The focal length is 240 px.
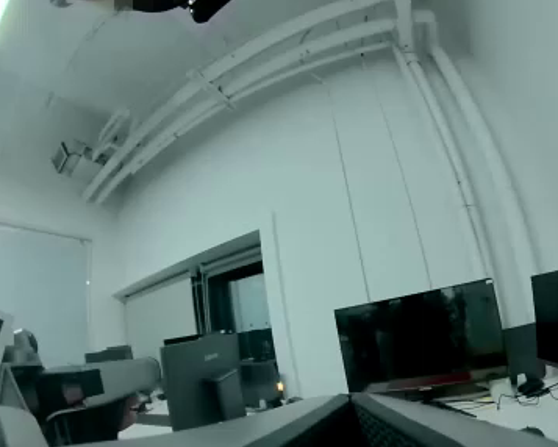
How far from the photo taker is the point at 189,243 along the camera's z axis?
1.880 m

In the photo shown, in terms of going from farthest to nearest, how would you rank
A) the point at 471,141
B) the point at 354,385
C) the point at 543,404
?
1. the point at 471,141
2. the point at 354,385
3. the point at 543,404

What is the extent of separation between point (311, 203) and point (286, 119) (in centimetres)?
73.1

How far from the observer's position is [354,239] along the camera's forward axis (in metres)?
1.161

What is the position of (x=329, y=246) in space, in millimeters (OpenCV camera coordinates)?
(258, 116, 1229)

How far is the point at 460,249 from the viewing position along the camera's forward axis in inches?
33.56

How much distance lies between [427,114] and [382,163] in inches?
14.57

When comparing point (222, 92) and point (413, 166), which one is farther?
point (222, 92)

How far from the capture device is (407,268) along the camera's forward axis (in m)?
0.967

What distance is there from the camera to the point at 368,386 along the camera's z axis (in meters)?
0.713

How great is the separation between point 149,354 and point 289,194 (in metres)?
2.121

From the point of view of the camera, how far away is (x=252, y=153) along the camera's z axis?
177.9 cm

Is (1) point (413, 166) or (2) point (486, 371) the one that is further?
(1) point (413, 166)

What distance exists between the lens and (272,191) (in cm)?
155.7

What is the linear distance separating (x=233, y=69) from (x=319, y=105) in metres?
0.655

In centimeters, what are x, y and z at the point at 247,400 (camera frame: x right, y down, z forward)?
(-23.5, 95.0, 111.8)

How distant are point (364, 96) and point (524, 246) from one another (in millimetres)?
1287

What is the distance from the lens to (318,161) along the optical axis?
1.439 meters

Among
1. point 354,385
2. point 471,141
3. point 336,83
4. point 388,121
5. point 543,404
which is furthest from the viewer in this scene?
point 336,83

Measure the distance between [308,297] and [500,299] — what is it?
3.117ft

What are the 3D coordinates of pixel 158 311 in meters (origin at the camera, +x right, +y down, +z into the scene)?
(-1.187, 0.775, 2.186)

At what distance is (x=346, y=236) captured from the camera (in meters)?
1.191

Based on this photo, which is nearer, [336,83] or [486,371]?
[486,371]
